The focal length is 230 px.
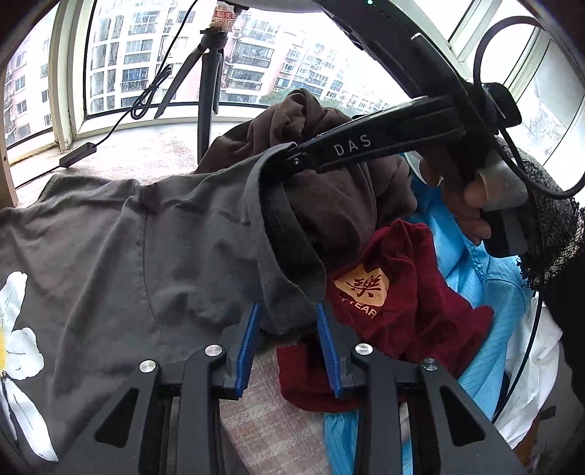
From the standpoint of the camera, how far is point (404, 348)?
129 millimetres

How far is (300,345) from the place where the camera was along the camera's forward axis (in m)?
0.14

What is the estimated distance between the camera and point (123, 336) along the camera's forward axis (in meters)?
0.13

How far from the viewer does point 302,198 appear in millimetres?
156

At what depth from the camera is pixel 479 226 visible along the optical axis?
0.11 meters

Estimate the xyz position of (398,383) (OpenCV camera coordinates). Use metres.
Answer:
(0.038, 0.048, 0.061)

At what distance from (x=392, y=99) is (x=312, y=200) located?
2.224 feet

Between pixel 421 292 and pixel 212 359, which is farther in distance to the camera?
pixel 421 292

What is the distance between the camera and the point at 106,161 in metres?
0.22

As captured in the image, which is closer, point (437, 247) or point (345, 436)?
point (345, 436)

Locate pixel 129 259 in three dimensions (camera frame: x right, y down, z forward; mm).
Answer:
(-143, 11, 165)

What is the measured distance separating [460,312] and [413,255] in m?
0.07

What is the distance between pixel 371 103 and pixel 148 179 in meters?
0.64

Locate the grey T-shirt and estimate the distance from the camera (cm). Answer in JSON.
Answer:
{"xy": [154, 241], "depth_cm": 18.5}

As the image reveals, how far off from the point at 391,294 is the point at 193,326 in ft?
0.51

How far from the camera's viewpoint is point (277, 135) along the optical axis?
0.20 meters

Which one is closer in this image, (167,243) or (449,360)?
(449,360)

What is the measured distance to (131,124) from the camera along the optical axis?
0.27 m
